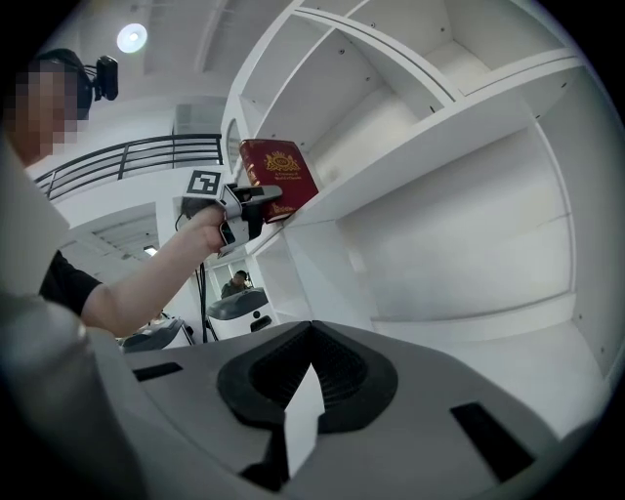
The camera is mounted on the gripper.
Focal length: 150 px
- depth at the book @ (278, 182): 12.9 inches
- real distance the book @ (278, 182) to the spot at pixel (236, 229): 6.2 inches
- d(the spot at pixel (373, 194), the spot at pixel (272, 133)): 14.6 inches
